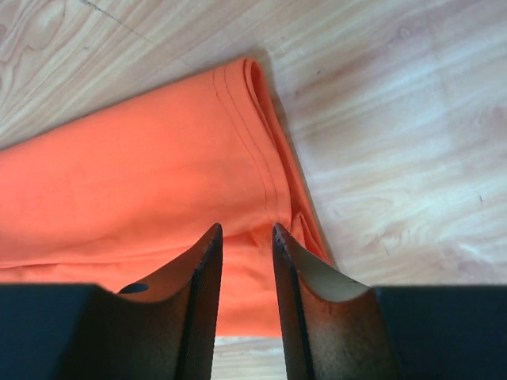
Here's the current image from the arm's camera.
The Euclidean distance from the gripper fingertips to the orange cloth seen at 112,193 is 13 centimetres.
